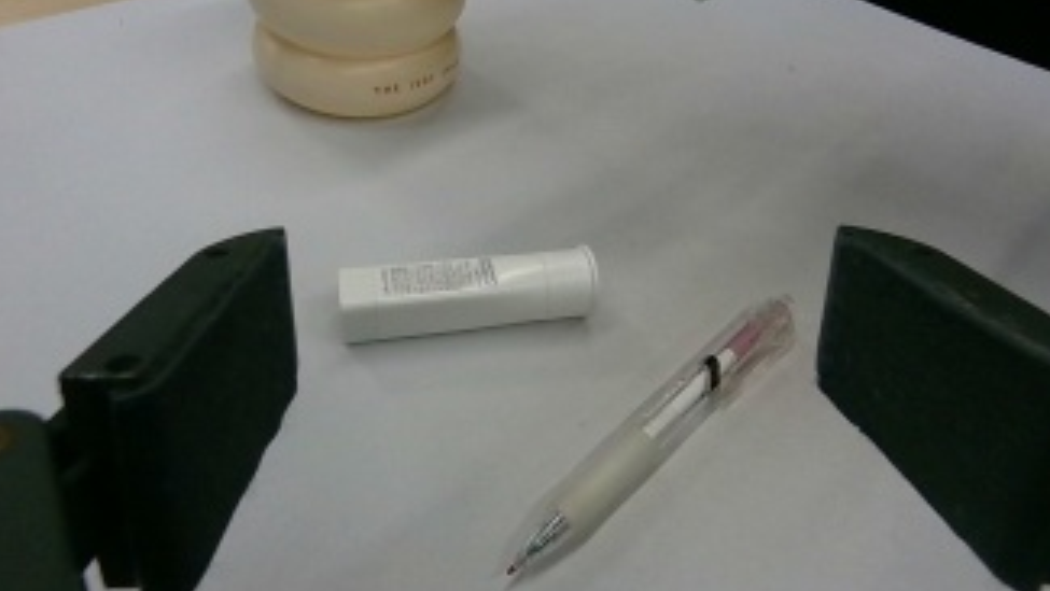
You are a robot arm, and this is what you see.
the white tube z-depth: 23 cm
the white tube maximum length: 9 cm
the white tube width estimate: 2 cm
